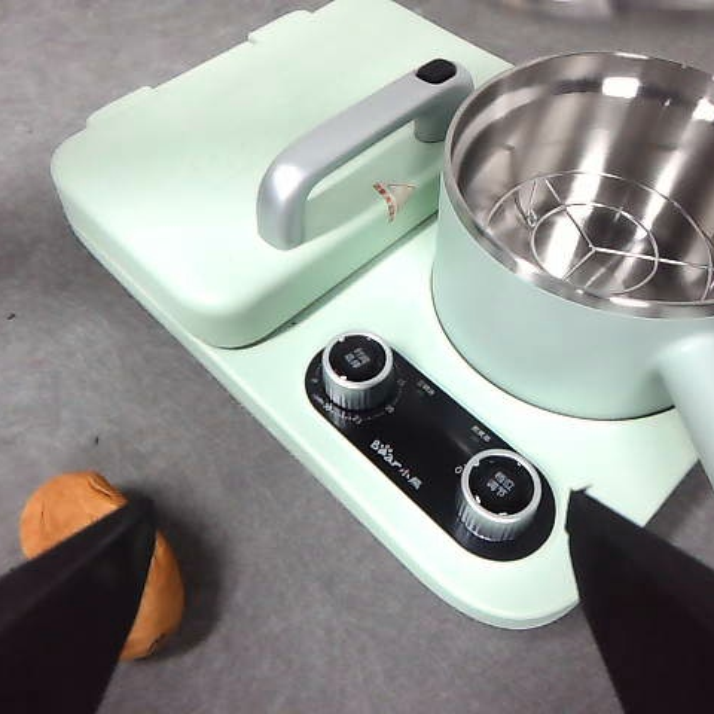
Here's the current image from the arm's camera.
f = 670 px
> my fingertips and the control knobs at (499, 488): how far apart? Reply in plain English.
roughly 16.6cm
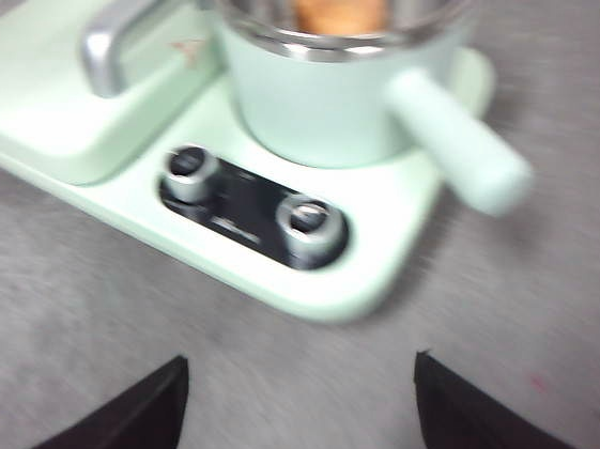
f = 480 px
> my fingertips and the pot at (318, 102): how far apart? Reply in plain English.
roughly 18.7cm
